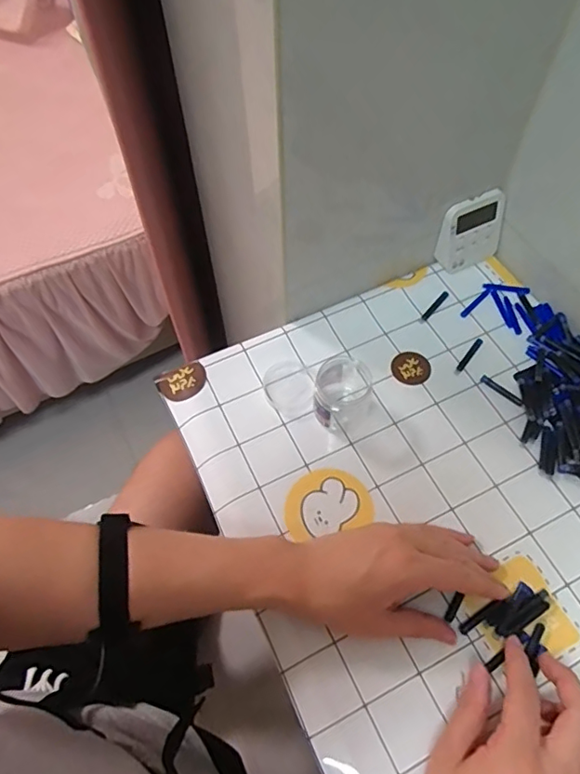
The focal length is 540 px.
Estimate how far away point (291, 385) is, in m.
0.539
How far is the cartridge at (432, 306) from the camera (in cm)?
59.3
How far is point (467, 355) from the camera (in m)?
0.559
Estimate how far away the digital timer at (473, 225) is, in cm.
60.0
